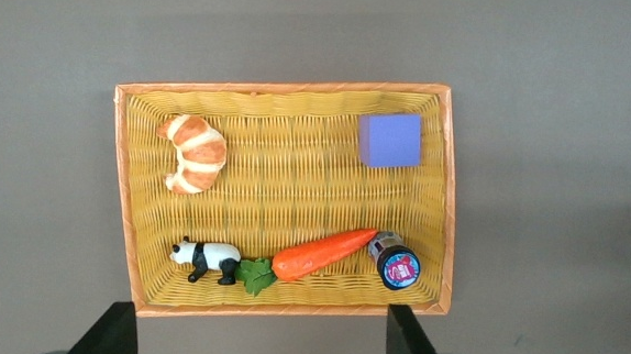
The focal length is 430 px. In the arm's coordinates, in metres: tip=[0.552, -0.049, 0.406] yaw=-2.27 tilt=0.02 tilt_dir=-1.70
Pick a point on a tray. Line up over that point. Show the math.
Tray: pixel (296, 185)
Spot straight below the gripper: (276, 191)
Error right in the image ≈ 0.027 m
Error up in the image ≈ 0.008 m
Image right, in the arm's axes = (cos(yaw), sin(yaw)) = (cos(-2.27), sin(-2.27)) = (-0.644, -0.765)
Image up, in the arm's axes = (-sin(yaw), cos(yaw)) = (0.765, -0.644)
Move = error right · image right + error up · image up = 0.027 · (-0.644, -0.765) + 0.008 · (0.765, -0.644) = (-0.011, -0.026) m
Target = tip + move = (0.552, -0.049) + (-0.011, -0.026) = (0.541, -0.075) m
Length of the move = √((-0.011)² + (-0.026)²) = 0.028 m
Already lined up (within 0.02 m)? 0.028 ≥ 0.02, so no
